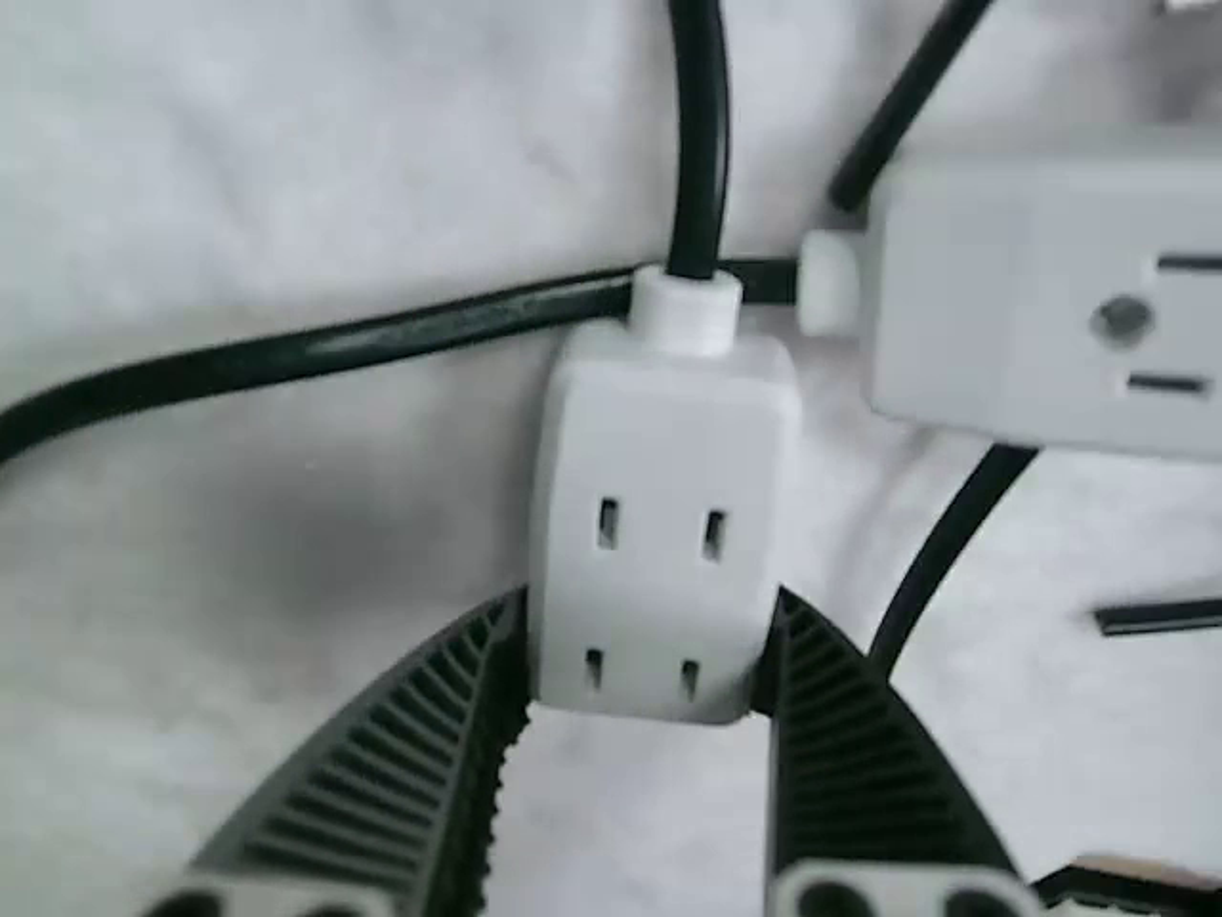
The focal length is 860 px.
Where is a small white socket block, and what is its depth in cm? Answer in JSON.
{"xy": [659, 505], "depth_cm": 10.7}
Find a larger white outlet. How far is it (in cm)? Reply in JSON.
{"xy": [1051, 308], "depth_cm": 9.0}
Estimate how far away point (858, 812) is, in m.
0.086
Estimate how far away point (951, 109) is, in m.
0.101
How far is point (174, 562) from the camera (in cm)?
12.2
